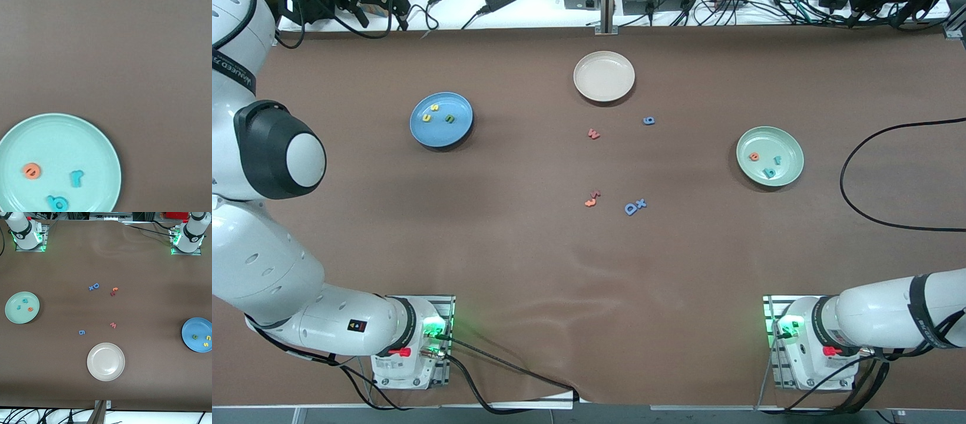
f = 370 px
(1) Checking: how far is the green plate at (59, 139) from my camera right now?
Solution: 55.9 centimetres
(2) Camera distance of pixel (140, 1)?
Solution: 54.5 centimetres
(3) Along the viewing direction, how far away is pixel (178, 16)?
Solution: 54.7 centimetres
